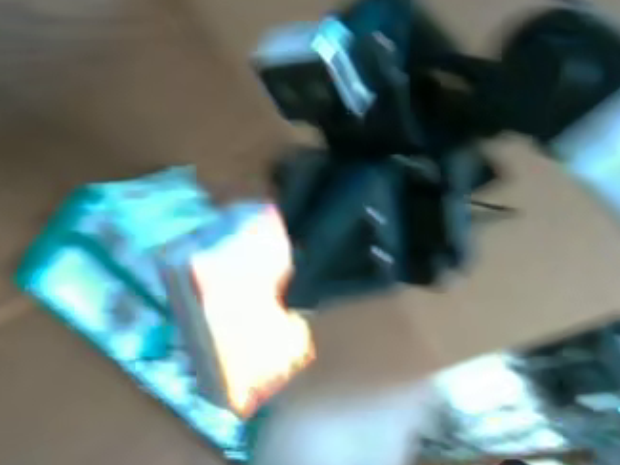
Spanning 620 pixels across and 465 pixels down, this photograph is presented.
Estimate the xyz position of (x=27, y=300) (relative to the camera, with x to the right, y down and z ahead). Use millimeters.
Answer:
(-233, 55, 480)

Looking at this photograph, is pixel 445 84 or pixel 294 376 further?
pixel 294 376

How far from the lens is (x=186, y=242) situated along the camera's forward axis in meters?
0.236

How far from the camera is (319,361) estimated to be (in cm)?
78.7

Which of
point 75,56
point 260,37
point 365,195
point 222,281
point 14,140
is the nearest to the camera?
point 222,281

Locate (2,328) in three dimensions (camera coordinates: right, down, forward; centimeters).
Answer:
(-24.0, 7.5, 45.0)

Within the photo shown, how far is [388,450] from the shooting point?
0.819 metres

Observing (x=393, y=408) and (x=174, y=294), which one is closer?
(x=174, y=294)

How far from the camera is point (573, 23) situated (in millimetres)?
344

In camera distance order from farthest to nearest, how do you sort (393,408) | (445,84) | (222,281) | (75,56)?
1. (393,408)
2. (75,56)
3. (445,84)
4. (222,281)

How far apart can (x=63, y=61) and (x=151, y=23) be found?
0.211m

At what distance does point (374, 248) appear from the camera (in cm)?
30.3

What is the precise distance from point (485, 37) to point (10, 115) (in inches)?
23.34

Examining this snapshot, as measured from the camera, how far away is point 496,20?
83.9 cm

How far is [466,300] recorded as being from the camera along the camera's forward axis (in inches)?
39.27

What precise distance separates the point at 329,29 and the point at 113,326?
1.127 feet

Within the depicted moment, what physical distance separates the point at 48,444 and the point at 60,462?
1.6 cm

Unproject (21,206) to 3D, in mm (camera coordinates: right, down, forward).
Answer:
(-255, -24, 520)

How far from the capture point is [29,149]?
0.557m

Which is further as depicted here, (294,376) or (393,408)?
(393,408)

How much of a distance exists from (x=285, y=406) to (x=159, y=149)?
0.331m

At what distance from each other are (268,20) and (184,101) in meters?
0.223

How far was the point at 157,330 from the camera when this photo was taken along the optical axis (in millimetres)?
561
